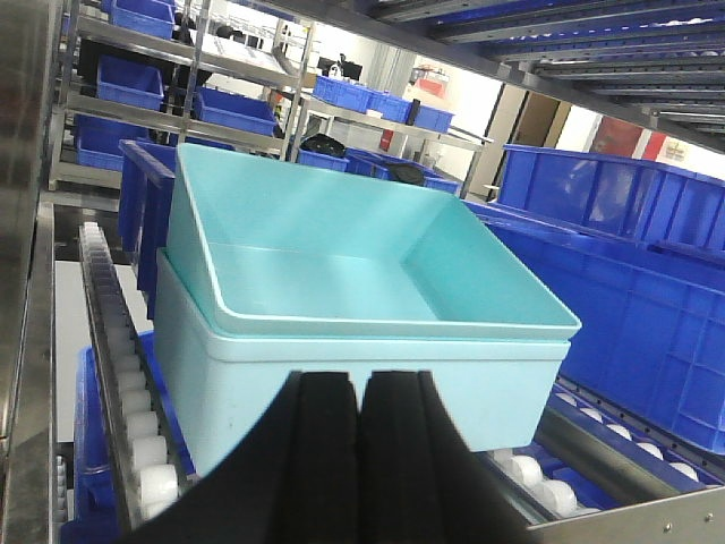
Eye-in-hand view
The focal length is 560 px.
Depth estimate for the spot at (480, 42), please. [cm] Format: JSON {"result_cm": 101.2}
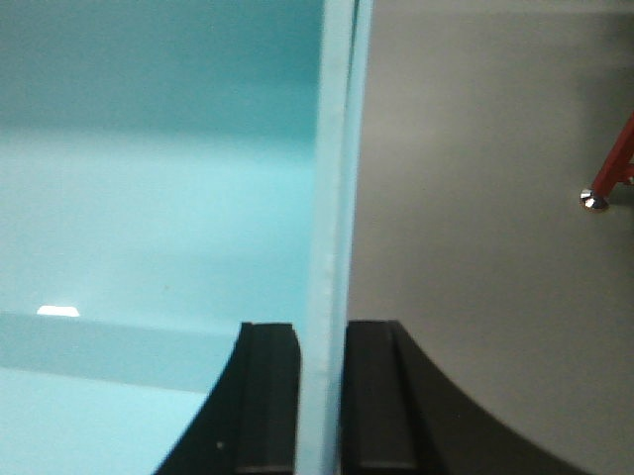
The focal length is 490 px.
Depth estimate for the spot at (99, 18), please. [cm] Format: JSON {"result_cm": 21.0}
